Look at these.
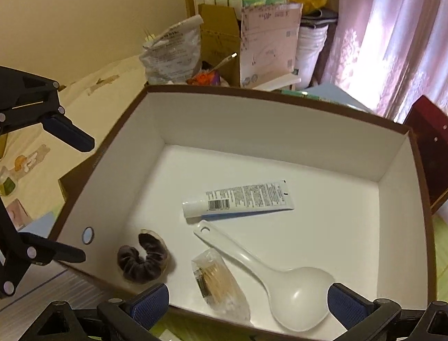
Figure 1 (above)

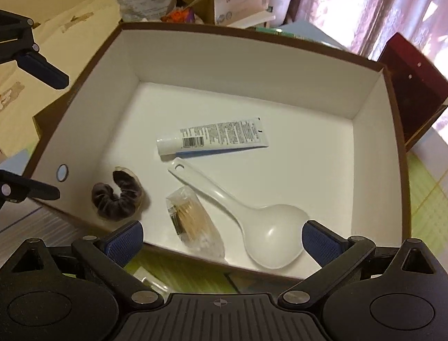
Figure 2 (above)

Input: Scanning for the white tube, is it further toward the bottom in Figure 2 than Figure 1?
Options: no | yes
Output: no
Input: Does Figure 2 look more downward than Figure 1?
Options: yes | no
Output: yes
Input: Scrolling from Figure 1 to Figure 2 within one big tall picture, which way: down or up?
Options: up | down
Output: down
